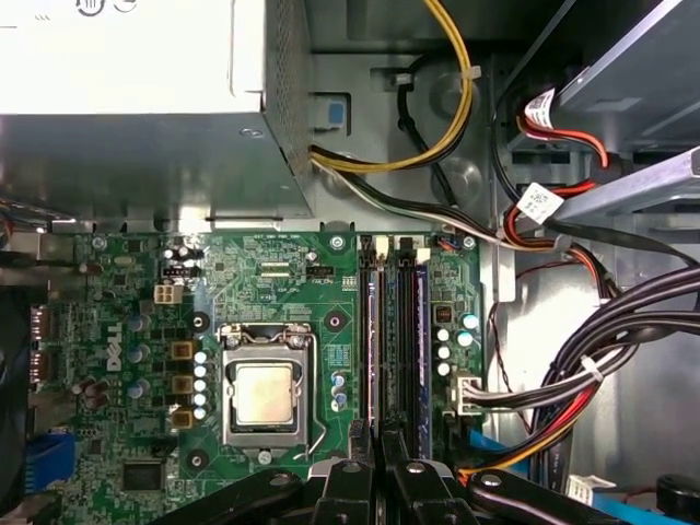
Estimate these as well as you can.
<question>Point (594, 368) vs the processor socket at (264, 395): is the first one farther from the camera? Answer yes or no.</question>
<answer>no</answer>
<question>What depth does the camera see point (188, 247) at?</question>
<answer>About 239 mm from the camera.</answer>
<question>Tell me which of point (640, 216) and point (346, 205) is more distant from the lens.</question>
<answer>Point (346, 205) lies farther out.</answer>
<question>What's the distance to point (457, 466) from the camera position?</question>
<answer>214 mm.</answer>
